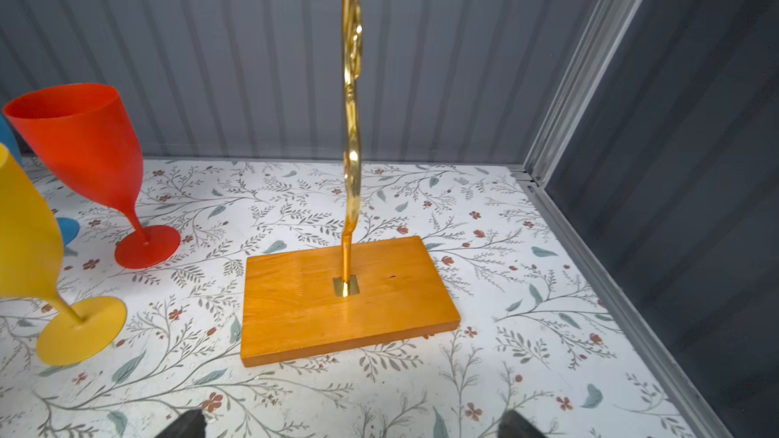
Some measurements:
[request] Determine the lateral and vertical displacement of the end effector required to align it with the yellow goblet in the gripper's frame.
Options: left 22.5cm / up 1.5cm | right 22.5cm / up 1.5cm
[reply] left 22.5cm / up 1.5cm
[request] Moving forward 5cm along where it's aimed, does the hand stay short of the yellow goblet?
Options: Yes | No
[reply] Yes
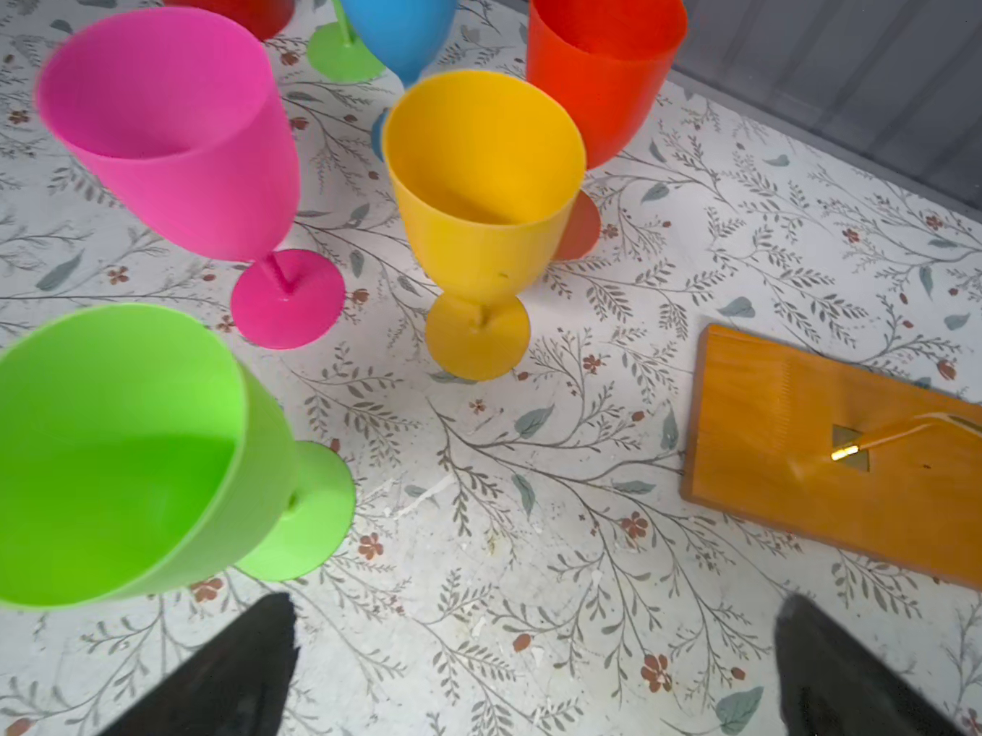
[request] Determine the lateral and vertical displacement of the end effector required to align it with the yellow goblet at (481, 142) in the gripper's frame.
Options: right 2.4cm / up 6.2cm | left 2.4cm / down 6.2cm | left 2.4cm / up 6.2cm | right 2.4cm / down 6.2cm
[reply] left 2.4cm / up 6.2cm
[request] Moving forward 40cm along where it's aimed, does the hand stay short of the yellow goblet?
Options: No | Yes
[reply] No
